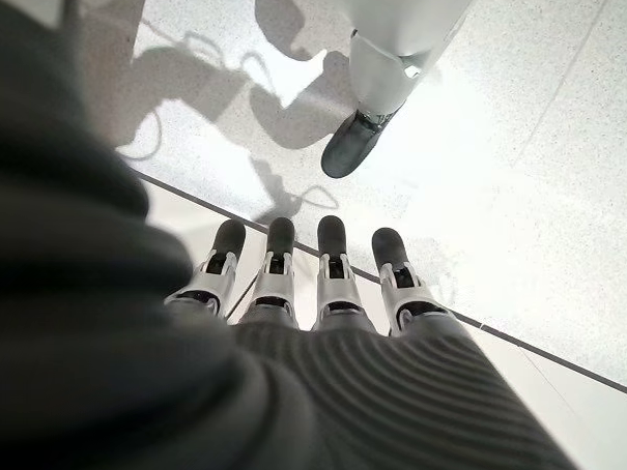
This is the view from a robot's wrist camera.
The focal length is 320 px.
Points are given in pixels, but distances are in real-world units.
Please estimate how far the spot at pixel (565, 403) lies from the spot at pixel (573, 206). The distance is about 29.2 cm.
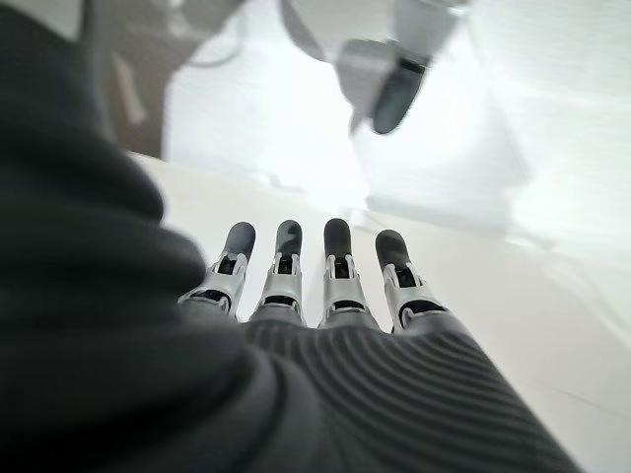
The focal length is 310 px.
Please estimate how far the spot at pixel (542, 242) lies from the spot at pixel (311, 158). The distance is about 41.2 cm.
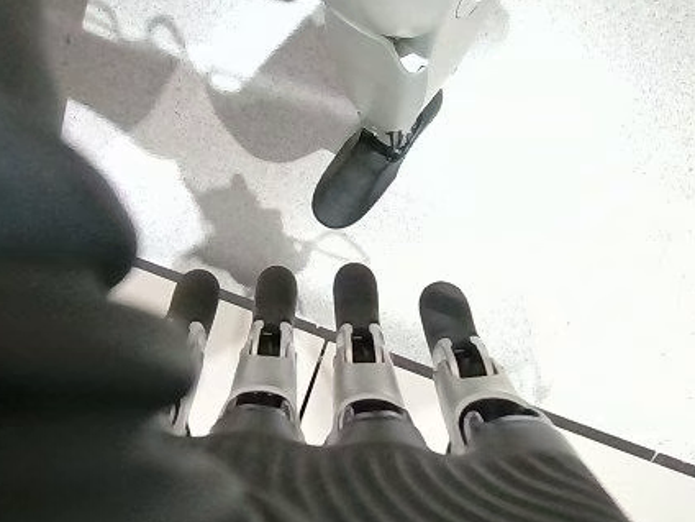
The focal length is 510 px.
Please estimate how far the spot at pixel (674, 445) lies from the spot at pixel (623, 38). The distance is about 41.6 cm.
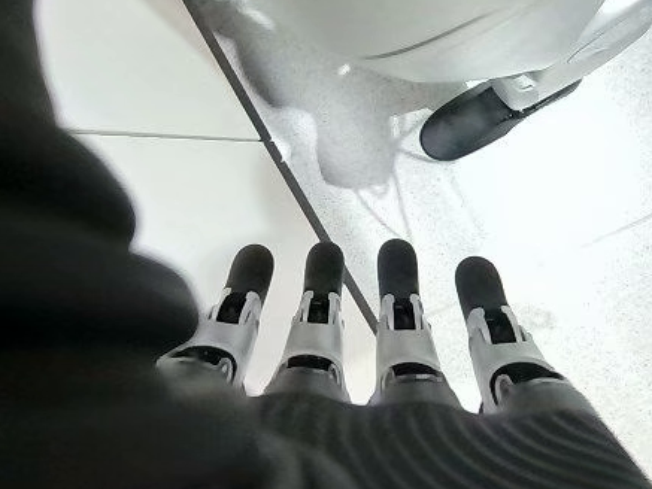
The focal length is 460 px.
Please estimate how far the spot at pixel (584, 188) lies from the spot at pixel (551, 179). The distance is about 3.6 cm.
